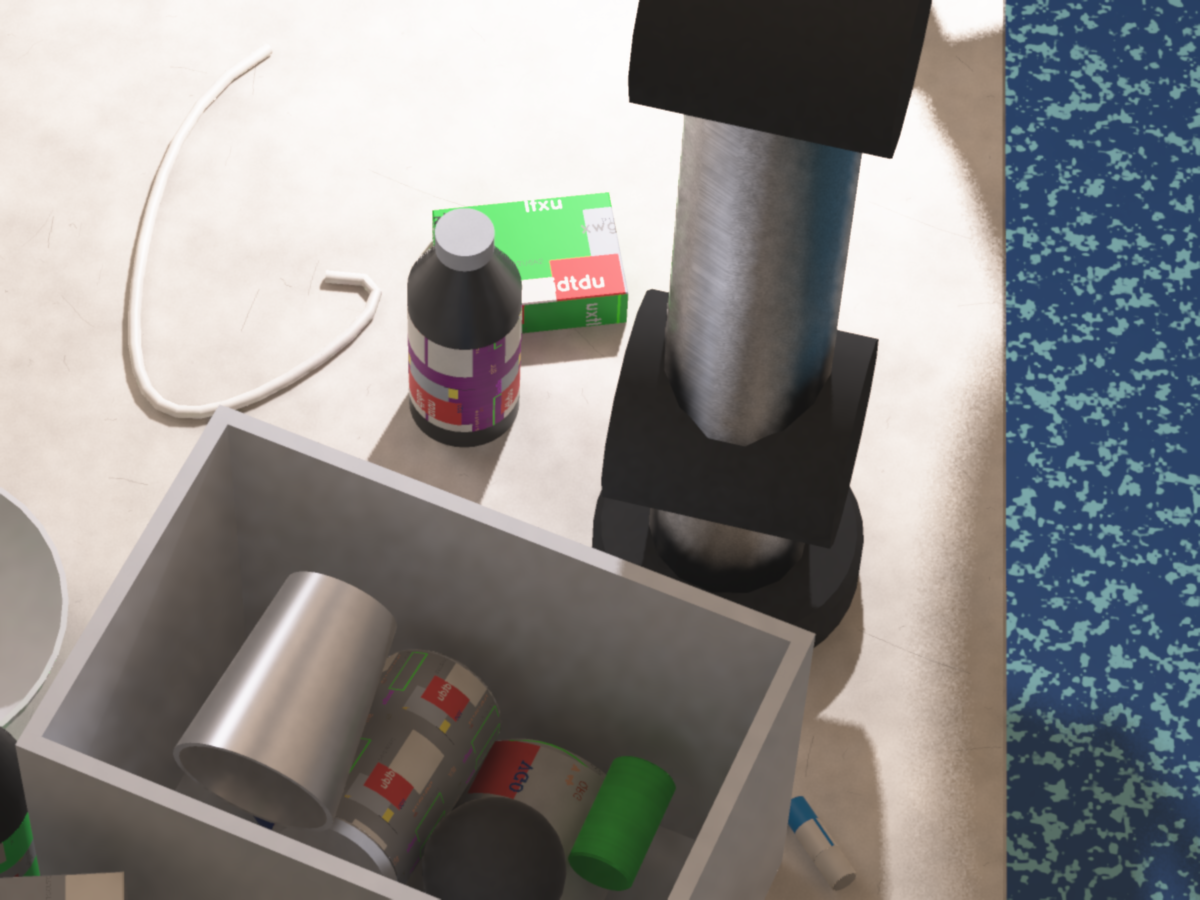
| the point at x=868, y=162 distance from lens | 2.21 meters |
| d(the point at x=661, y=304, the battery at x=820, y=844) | 0.28 meters |
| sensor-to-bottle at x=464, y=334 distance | 2.01 meters |
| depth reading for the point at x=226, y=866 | 1.74 meters |
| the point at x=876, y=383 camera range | 2.13 meters |
